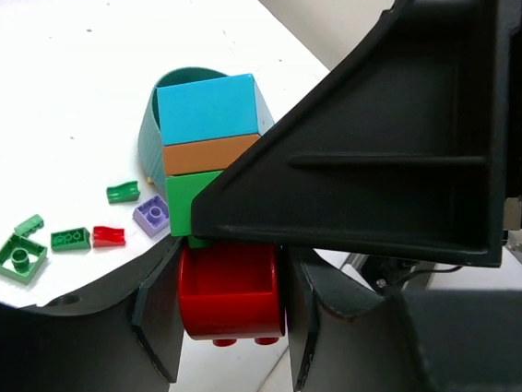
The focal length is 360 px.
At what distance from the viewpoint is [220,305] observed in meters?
0.115

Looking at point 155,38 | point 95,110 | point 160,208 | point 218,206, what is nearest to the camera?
point 218,206

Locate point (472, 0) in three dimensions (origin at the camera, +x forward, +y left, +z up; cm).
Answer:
(8.5, -5.0, 4.6)

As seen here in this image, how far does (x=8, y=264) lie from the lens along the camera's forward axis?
0.310m

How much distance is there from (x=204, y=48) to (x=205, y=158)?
1.765ft

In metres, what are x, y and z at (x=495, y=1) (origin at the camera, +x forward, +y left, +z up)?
(0.081, -0.052, 0.043)

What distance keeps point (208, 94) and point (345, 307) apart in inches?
3.00

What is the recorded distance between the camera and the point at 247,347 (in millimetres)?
389

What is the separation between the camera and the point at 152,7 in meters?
0.580

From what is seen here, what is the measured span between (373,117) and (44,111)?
422 mm

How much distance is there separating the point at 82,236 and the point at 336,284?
0.327 m

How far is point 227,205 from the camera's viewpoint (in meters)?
0.106

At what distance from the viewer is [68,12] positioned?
49.1 centimetres

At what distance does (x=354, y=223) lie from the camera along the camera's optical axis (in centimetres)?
9.9

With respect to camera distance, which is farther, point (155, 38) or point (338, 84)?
point (155, 38)

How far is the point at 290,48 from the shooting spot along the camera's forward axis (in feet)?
2.351

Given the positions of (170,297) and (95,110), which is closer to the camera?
(170,297)

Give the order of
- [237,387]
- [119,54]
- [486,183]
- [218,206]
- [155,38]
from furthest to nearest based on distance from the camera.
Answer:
[155,38], [119,54], [237,387], [218,206], [486,183]

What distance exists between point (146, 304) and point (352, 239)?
0.176 ft

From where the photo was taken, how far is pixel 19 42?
0.433m

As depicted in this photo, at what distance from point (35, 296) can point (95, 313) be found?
1.045 ft

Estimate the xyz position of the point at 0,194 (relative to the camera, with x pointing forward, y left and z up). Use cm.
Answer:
(34.3, 25.4, 0.2)
